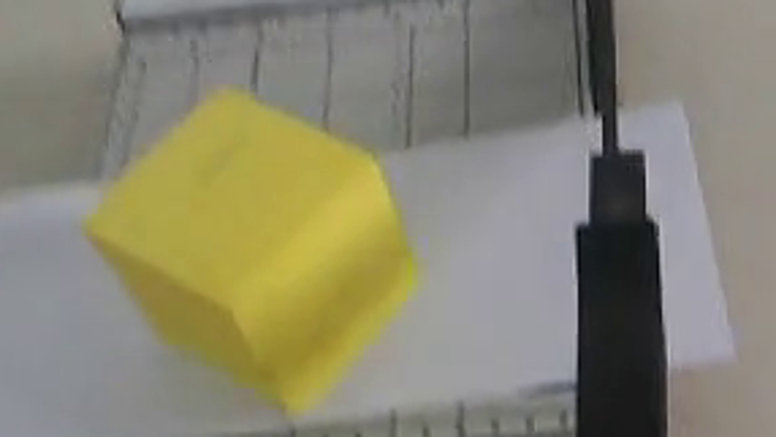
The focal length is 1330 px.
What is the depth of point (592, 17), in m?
0.465
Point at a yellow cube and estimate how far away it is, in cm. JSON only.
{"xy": [250, 234], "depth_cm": 35.7}
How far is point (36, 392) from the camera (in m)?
0.410
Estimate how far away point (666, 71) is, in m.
0.508
